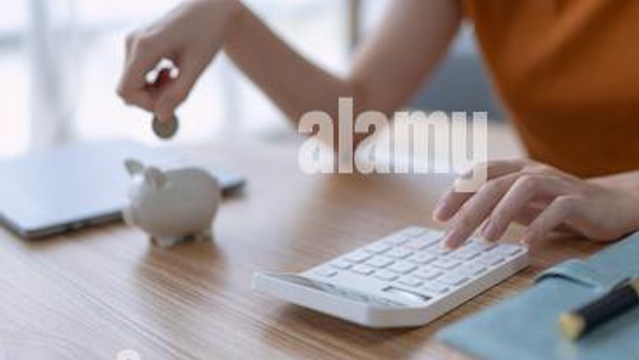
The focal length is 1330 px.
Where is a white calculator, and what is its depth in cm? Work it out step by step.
Pixel: (397, 280)
Edge pixels: (254, 287), (526, 263)
Apparent size = √((526 − 254)² + (287 − 263)²) = 273 px
Physical size ≈ 19.0 cm
Distance from the camera = focal length × physical size ÷ apparent size = 1330 × 19.0 ÷ 273 = 92.6 cm
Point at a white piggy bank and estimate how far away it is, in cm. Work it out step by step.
Pixel: (171, 203)
Edge pixels: (130, 194), (217, 212)
Apparent size = √((217 − 130)² + (212 − 194)²) = 89 px
Physical size ≈ 7.0 cm
Distance from the camera = focal length × physical size ÷ apparent size = 1330 × 7.0 ÷ 89 = 104.6 cm
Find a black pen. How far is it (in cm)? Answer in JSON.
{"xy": [634, 292], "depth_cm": 82.2}
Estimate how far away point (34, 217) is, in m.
1.092
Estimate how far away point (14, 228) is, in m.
1.086
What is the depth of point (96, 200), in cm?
113.5
